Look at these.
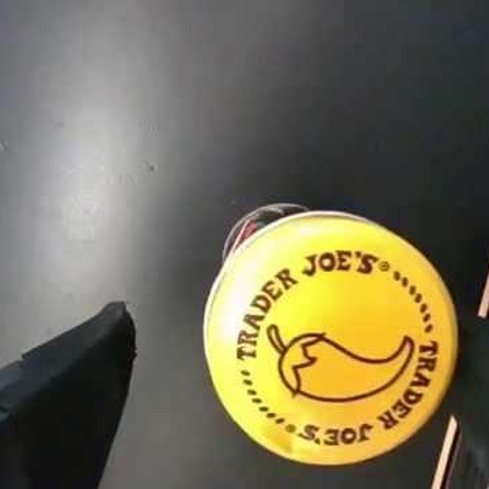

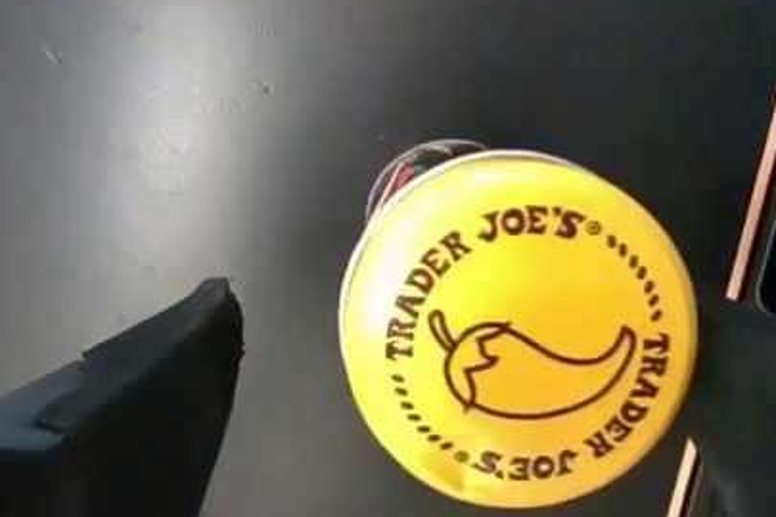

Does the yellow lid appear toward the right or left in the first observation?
right
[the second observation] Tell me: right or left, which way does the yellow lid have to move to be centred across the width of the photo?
left
